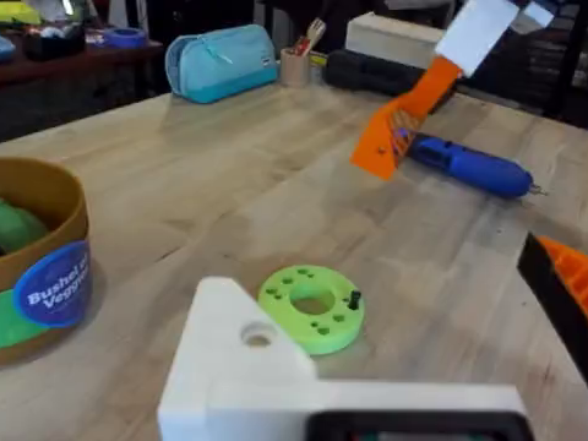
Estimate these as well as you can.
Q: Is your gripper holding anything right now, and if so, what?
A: No, it doesn't appear to be holding anything
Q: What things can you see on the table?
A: A brown tub, green ring, teal pouch, blue tool and small cup
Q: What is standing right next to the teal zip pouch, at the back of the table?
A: A small cup with sticks in it
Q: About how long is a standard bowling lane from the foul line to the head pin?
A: A standard bowling lane is about 18 metres (60 feet) from the foul line to the head pin.
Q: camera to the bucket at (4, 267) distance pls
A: 26.6 cm.
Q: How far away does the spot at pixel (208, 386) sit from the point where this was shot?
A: 7.4 cm.
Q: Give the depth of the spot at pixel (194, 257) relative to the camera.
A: 42.2 cm.
